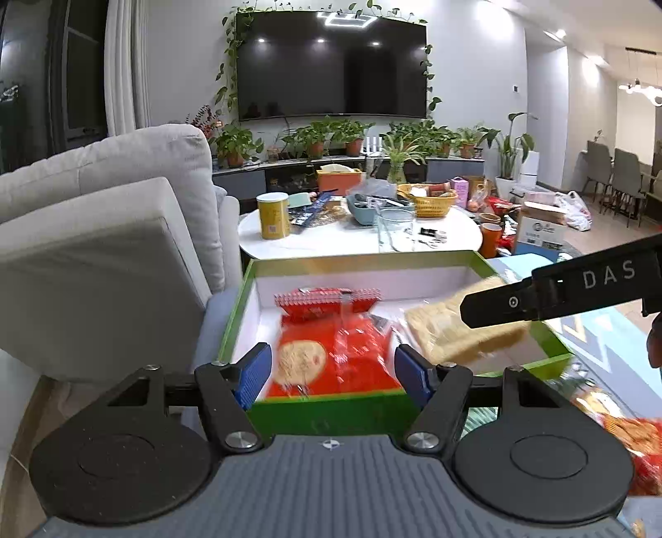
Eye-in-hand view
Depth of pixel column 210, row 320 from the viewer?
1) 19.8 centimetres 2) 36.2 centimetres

2) 36.2 centimetres

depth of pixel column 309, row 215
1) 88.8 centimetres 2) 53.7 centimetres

1) 88.8 centimetres

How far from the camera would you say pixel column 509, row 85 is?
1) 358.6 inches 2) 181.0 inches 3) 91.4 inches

3) 91.4 inches

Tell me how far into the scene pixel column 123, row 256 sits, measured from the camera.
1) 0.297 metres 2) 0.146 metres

1) 0.297 metres

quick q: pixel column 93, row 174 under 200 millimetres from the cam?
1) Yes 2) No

2) No

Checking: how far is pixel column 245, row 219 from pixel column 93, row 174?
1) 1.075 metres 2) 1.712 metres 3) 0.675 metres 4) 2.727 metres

3) 0.675 metres

